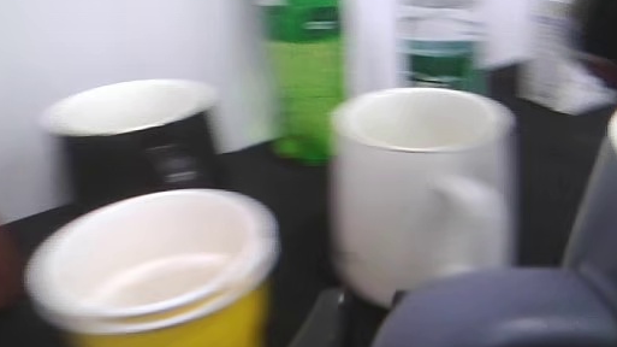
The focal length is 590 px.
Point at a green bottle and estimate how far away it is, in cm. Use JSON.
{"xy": [298, 24], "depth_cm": 39.5}
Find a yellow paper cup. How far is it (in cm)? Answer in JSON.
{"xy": [165, 315], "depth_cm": 17.3}
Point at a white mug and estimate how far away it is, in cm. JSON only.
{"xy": [425, 188], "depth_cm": 25.7}
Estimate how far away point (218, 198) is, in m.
0.227
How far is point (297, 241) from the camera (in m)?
0.349
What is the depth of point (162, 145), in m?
0.292
